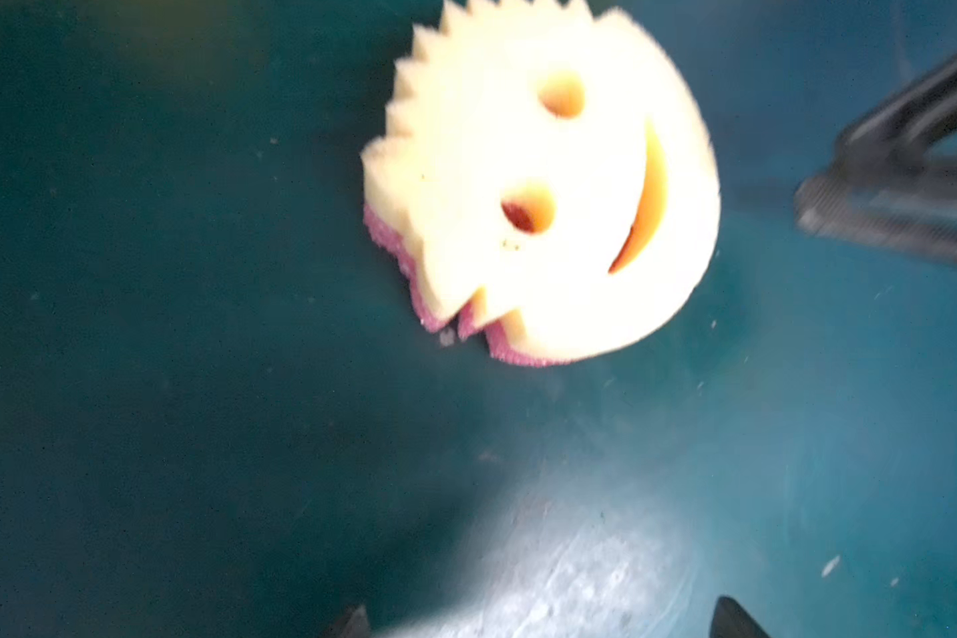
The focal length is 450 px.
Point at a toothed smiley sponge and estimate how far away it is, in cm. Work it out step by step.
Location: (545, 202)
Edges: (386, 117), (715, 242)
Size in pixels = sqrt((715 - 386)^2 + (242 - 117)^2) = 352 px
True size ≈ 9.8 cm
Distance = focal length * true size / size in pixels = 450 * 9.8 / 352 = 12.5 cm
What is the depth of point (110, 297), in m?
0.116
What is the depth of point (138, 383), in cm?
11.6
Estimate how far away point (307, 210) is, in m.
0.135
